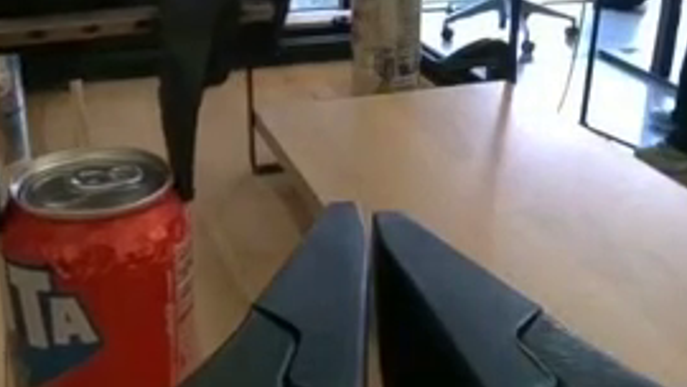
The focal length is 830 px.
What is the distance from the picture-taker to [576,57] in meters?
3.544

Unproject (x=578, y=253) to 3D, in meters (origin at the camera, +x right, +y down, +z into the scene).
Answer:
(0.111, 0.027, 0.403)

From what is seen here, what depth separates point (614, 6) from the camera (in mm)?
3898

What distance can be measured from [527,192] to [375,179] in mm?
83

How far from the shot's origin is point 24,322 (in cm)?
24.6

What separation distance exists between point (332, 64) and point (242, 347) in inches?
29.04

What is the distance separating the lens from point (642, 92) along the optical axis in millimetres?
3366

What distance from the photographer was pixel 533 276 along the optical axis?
38.4cm

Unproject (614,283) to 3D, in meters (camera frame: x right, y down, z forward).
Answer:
(0.120, 0.039, 0.379)

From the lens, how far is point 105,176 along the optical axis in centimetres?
27.4

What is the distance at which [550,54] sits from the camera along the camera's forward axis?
143.94 inches

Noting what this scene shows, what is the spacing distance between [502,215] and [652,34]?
3613mm

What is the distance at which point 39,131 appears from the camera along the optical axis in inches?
24.45

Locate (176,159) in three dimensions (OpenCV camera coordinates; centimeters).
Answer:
(-5.9, -1.2, 29.1)

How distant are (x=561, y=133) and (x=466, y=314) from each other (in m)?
0.473

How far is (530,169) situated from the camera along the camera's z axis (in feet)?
1.584
